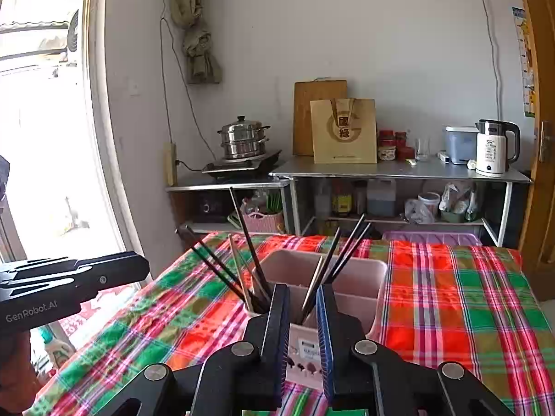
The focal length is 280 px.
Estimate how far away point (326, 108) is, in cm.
125.2
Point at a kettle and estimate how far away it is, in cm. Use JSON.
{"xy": [492, 162], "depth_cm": 95.8}
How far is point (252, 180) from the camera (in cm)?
130.7
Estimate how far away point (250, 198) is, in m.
1.476
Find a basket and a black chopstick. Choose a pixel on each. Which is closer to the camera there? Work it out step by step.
Basket: pixel (258, 222), depth ≈ 137.7 cm
Black chopstick: pixel (263, 280), depth ≈ 32.7 cm
Depths: 32.7 < 137.7
Closer to the camera: black chopstick
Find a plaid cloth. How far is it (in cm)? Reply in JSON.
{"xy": [464, 304], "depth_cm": 39.8}
